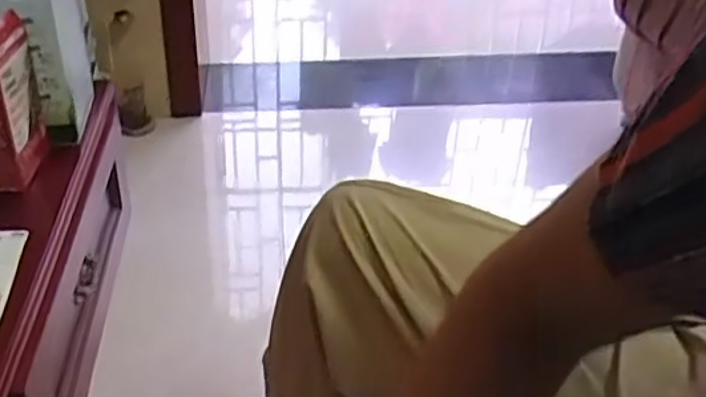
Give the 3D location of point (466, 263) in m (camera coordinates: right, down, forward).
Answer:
(0.077, 0.047, 0.558)

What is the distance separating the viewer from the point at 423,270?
1.829ft

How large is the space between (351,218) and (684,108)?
0.30m

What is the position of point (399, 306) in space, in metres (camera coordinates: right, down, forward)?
(0.032, 0.079, 0.562)

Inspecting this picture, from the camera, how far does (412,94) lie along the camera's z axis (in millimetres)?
2487

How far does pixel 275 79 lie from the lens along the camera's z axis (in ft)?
7.25

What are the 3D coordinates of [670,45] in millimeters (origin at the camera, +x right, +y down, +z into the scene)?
(536, -261, 1415)

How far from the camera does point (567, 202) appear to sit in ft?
1.30

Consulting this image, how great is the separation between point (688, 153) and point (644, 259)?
53mm

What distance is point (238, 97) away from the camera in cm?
249.3

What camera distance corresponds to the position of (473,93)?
2.72 meters

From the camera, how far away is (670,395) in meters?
0.53

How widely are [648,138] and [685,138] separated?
0.065ft

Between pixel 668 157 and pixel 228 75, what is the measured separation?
201.5cm

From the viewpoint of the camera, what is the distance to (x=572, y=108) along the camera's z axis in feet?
6.21

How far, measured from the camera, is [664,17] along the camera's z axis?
1.41 meters
